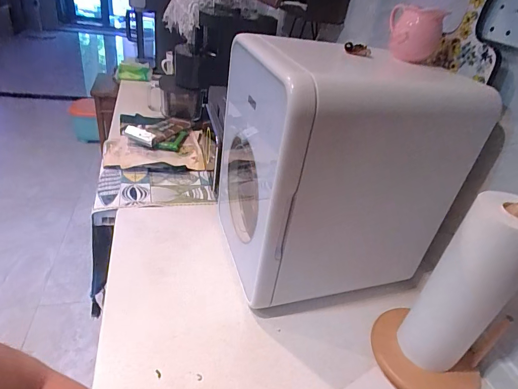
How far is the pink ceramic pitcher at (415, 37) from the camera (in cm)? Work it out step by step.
Edge pixels: (390, 12), (449, 12)
Real size ≈ 9.5 cm
Size in pixels = 449 - 390 = 59 px
Focal length ≈ 350 px
Depth = focal length · real size / size in pixels = 350 · 9.5 / 59 = 56.4 cm
